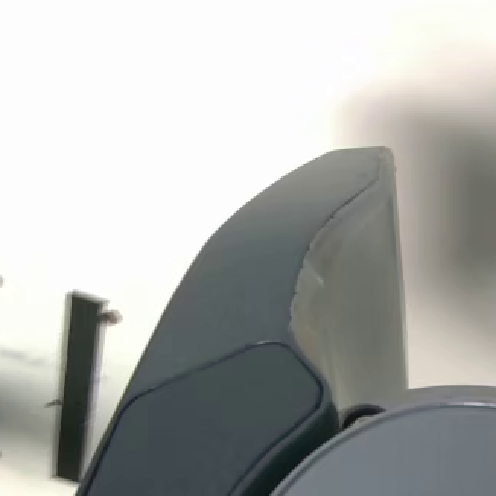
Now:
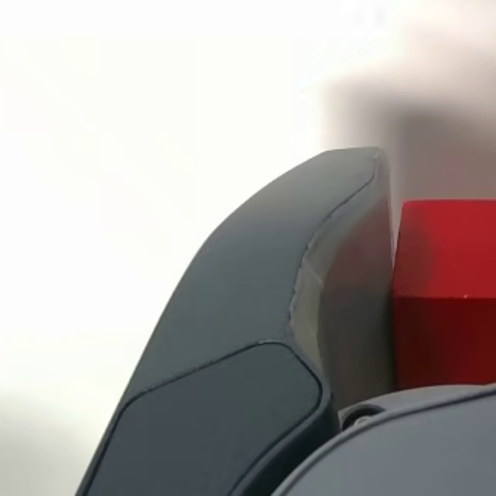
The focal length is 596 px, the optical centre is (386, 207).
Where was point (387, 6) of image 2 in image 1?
out of view
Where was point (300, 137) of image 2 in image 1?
out of view
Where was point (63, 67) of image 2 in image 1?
out of view
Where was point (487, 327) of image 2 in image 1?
out of view
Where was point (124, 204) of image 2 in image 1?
out of view
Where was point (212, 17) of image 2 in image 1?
out of view
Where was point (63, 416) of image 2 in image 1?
[292, 91]
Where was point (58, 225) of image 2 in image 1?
out of view
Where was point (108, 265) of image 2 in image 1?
out of view
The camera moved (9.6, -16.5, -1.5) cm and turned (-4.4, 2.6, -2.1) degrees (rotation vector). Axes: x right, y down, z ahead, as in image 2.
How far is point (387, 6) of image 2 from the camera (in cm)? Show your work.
Same point in image 1: out of view, so can't triangulate
Depth ≈ 17.1 cm
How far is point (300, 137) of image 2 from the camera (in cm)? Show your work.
Same point in image 1: out of view, so can't triangulate
Depth ≈ 19.2 cm
